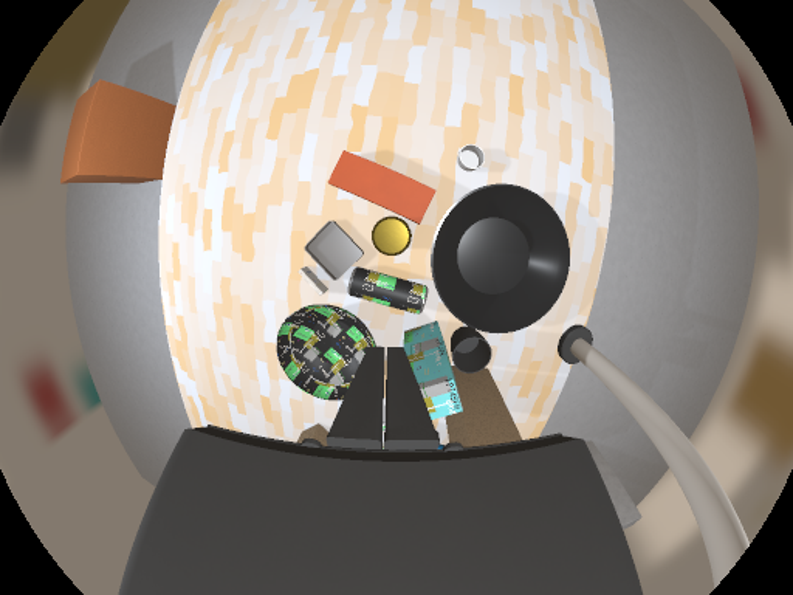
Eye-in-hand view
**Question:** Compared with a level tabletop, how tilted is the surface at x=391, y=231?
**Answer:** about 0°

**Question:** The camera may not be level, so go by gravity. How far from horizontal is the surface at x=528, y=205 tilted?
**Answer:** about 53°

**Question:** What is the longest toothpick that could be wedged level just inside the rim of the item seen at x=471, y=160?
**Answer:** about 4 cm

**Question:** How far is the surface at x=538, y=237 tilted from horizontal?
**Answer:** about 49°

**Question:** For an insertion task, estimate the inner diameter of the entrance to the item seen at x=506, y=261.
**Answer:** about 24 cm

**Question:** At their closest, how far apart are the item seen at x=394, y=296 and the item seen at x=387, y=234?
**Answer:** about 5 cm

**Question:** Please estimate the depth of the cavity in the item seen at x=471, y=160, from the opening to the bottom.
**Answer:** about 3 cm

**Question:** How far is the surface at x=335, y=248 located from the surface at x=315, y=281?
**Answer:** about 7 cm

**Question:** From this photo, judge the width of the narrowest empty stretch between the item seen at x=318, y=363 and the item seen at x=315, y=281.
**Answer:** about 2 cm

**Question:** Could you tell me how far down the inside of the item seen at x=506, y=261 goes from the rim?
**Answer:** about 6 cm

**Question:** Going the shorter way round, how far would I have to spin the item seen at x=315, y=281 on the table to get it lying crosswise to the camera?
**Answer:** about 47°

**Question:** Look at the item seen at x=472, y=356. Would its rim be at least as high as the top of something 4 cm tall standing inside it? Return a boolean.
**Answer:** true

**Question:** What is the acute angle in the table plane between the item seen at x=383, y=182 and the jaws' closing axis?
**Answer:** about 24°

